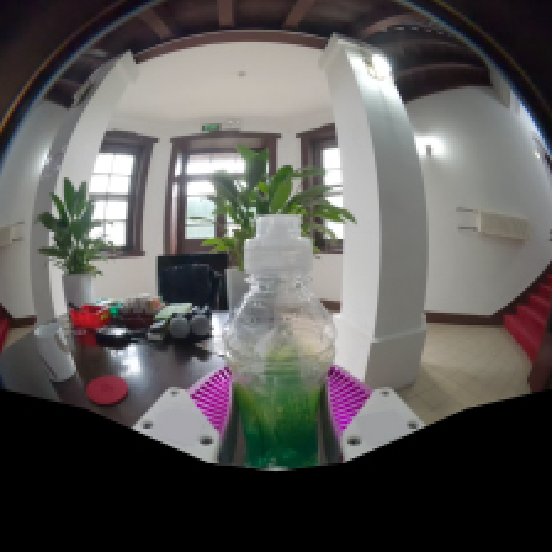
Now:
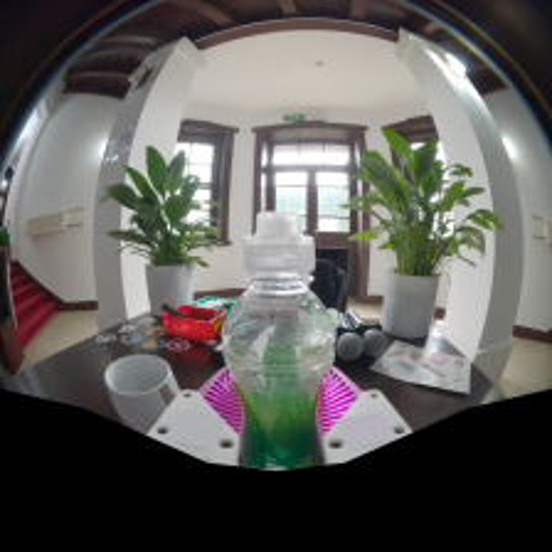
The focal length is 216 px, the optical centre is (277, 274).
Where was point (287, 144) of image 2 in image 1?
[201, 153]
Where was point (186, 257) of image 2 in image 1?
[86, 267]
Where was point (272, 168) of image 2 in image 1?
[185, 178]
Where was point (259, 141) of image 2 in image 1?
[175, 151]
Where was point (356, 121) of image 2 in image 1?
[269, 130]
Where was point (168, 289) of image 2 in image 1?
[76, 293]
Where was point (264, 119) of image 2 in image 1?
[183, 129]
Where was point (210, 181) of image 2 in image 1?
[128, 192]
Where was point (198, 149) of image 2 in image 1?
[120, 159]
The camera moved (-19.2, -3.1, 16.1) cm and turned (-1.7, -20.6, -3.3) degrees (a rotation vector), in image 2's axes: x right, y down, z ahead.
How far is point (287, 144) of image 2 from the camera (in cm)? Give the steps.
Same point in image 1: (201, 153)
Lens distortion: too large to triangulate
Depth: about 332.1 cm
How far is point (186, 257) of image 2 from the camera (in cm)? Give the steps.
Same point in image 1: (86, 267)
Lens distortion: too large to triangulate
Depth: about 60.4 cm
